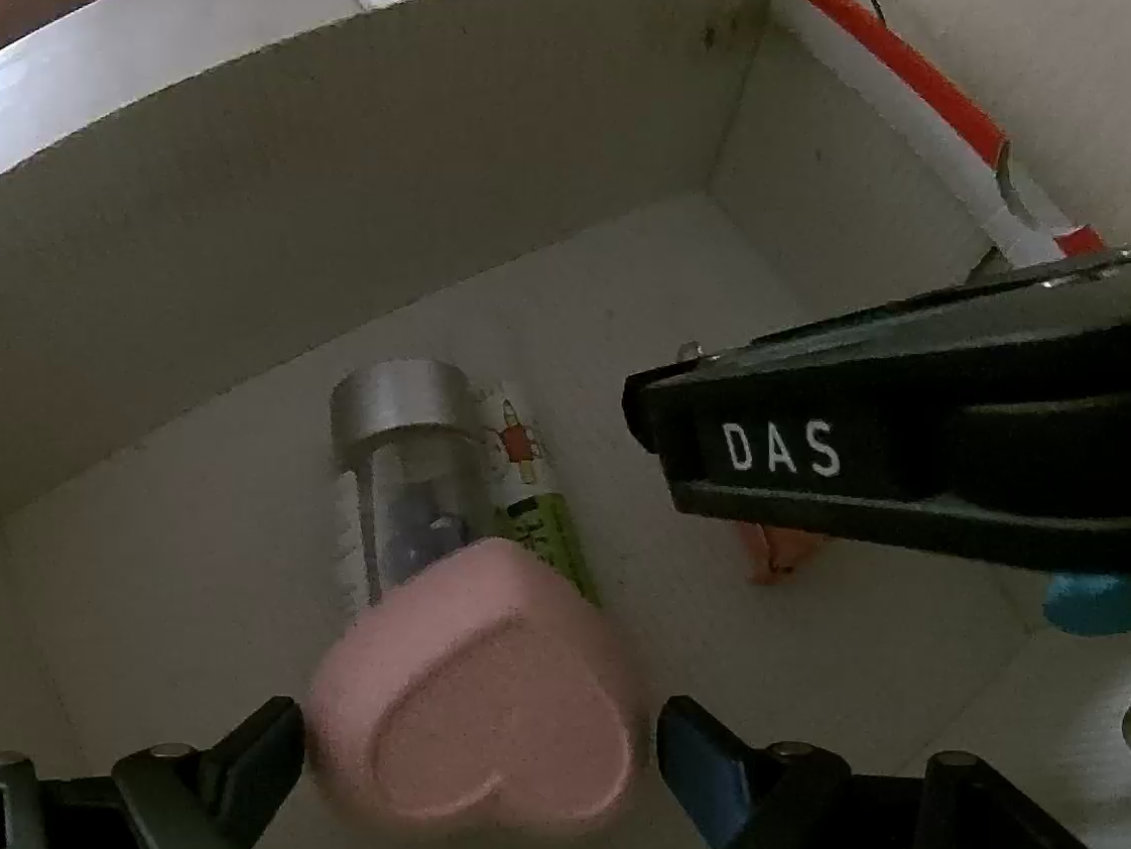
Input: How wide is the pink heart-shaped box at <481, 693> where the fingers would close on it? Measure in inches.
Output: about 2.3 inches
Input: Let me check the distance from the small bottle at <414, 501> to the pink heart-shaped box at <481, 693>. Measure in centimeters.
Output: about 6.0 centimeters
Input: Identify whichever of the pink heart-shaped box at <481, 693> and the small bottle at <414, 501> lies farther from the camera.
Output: the small bottle
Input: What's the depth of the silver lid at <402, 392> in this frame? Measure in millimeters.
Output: about 181 millimeters
